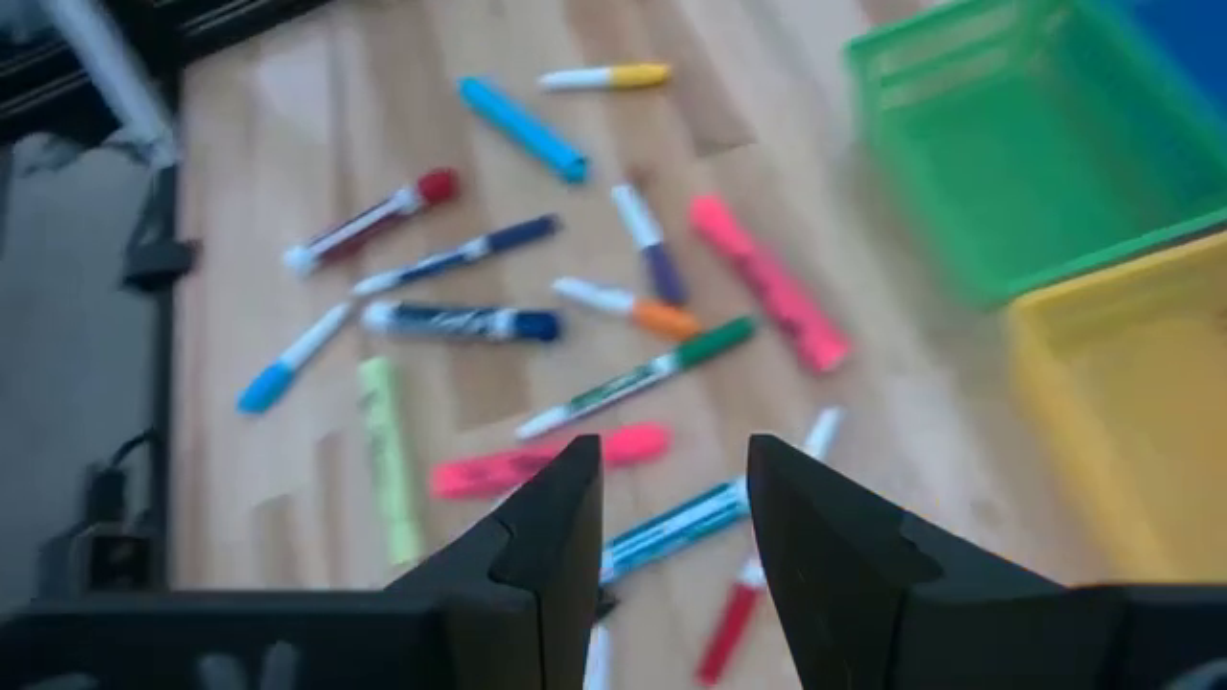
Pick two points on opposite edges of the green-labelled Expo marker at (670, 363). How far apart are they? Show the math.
Physical span ≈ 13.6 cm
Opposite edges: (520, 438), (753, 322)
Span in pixels = sqrt((753 - 520)^2 + (438 - 322)^2) = 260 px
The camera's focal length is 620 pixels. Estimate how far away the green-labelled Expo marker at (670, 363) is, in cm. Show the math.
Depth = focal length * physical span / span in pixels = 620 * 13.6 / 260 = 32.4 cm
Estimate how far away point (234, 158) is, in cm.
47.2
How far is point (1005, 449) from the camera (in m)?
0.28
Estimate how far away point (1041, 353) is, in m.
0.24
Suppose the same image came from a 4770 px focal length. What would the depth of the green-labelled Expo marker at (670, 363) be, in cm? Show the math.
Depth = focal length * physical span / span in pixels = 4770 * 13.6 / 260 = 249.5 cm
